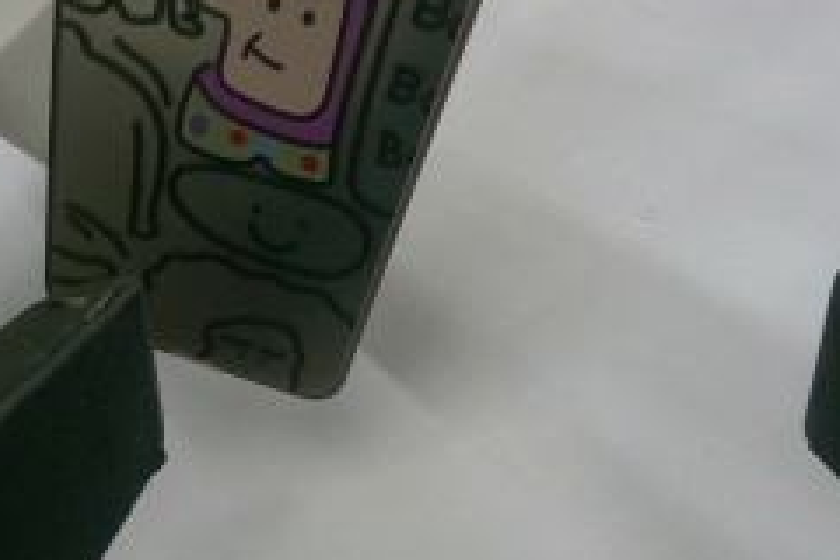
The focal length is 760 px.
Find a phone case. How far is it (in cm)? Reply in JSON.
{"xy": [257, 54], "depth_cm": 14.8}
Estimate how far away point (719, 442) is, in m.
0.18
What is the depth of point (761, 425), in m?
0.18
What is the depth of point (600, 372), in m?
0.20
